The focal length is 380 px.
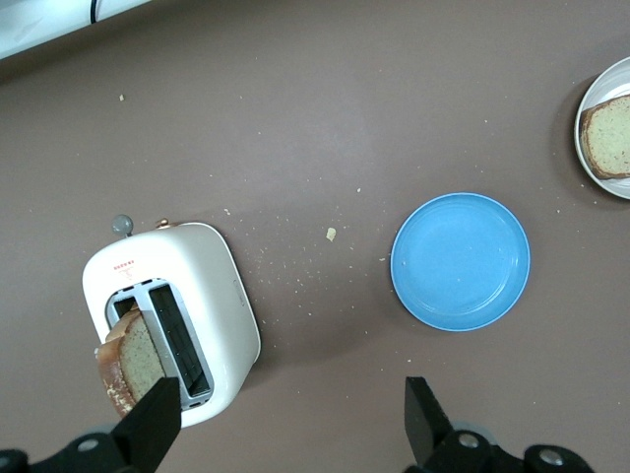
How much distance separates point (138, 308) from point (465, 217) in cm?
44.3

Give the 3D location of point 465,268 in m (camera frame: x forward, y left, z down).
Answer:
(0.556, -0.215, 0.040)

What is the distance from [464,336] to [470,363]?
0.043m

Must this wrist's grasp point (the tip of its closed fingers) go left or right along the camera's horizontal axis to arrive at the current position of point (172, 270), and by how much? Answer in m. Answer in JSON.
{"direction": "left", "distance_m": 0.145}

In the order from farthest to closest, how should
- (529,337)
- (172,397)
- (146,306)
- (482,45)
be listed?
1. (529,337)
2. (482,45)
3. (146,306)
4. (172,397)

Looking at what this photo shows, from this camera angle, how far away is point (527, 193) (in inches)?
21.69

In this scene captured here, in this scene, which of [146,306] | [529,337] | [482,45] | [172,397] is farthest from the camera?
[529,337]

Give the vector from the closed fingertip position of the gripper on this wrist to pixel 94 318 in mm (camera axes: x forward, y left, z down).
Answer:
(249, 235, 23)

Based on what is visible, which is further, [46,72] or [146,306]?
[46,72]

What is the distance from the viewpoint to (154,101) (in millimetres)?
546

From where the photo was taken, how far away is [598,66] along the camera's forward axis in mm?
533

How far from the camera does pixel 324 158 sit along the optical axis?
1.806 ft

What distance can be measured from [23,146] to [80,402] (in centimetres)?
39.8

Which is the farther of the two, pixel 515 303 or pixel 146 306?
pixel 515 303

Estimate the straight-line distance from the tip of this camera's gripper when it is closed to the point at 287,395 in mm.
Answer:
457

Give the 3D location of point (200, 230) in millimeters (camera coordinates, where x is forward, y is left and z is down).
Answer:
(507, 157, -14)

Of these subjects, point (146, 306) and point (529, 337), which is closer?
point (146, 306)

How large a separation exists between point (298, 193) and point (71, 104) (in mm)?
355

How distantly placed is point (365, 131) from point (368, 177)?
0.066 metres

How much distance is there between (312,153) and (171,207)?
22.1cm

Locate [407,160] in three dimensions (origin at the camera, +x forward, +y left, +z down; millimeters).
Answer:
(549, -128, -116)

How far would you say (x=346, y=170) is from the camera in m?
0.552

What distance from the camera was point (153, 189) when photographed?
0.558 meters

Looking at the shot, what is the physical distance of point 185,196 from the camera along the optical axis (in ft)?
1.832

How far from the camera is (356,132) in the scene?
0.546 m

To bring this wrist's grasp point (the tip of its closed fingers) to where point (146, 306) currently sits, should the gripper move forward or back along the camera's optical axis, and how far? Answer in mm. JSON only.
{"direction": "forward", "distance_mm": 250}

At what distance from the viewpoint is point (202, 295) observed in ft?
1.360
